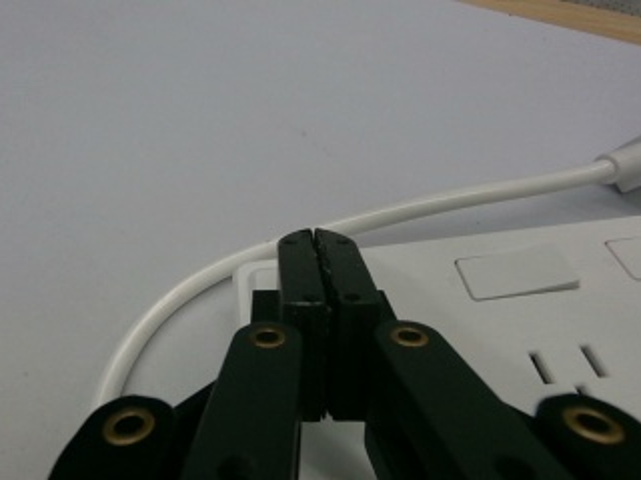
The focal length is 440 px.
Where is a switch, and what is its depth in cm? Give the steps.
Position in the image: (527, 271)
Edge pixels: (463, 278), (567, 265)
Size in the image = √((567 − 463)² + (278 − 265)²) = 105 px
Real size ≈ 2.9 cm
Depth = focal length × real size ÷ size in the image = 440 × 2.9 ÷ 105 = 12.2 cm
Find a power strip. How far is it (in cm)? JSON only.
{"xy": [583, 329], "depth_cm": 10.7}
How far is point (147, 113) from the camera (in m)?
0.223
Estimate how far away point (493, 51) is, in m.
0.245
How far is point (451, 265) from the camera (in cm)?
12.1
